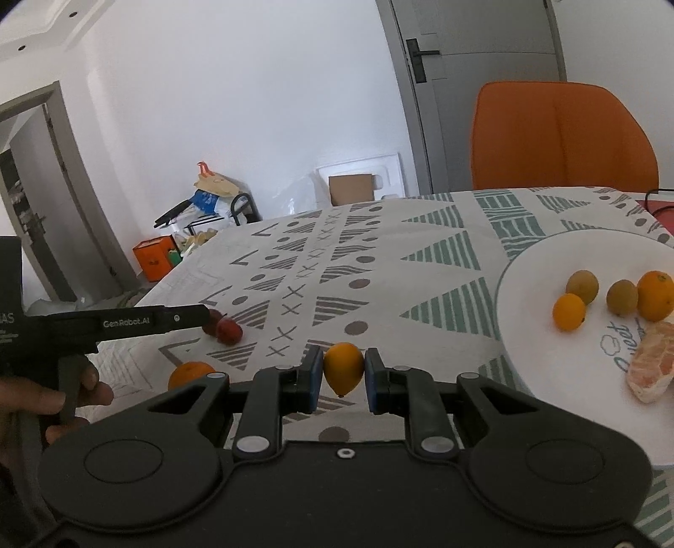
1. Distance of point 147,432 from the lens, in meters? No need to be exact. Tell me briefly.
From the lens, point 147,432 is about 0.05 meters away.
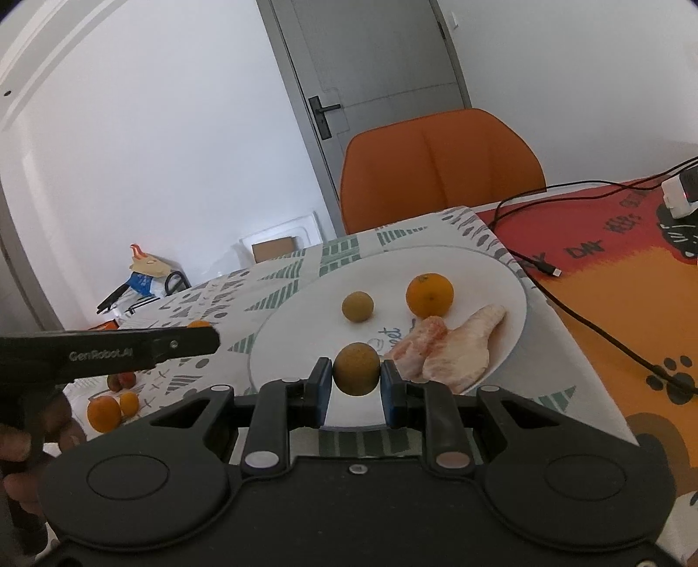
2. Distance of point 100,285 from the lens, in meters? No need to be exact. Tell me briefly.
From the lens, point 100,285 is about 1.86 meters away.
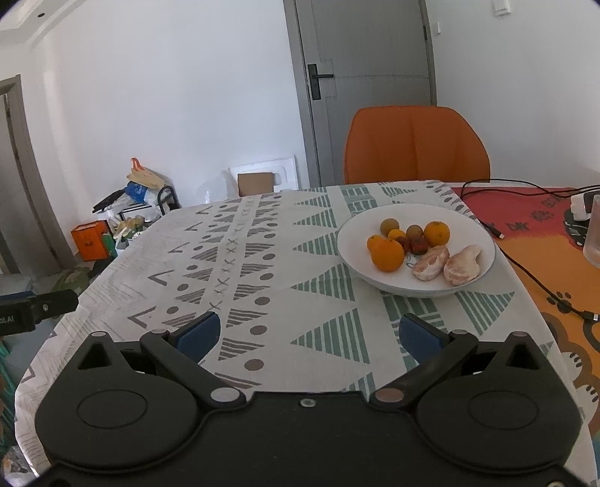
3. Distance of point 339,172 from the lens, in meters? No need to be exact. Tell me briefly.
From the lens, point 339,172 is about 1.78 meters away.
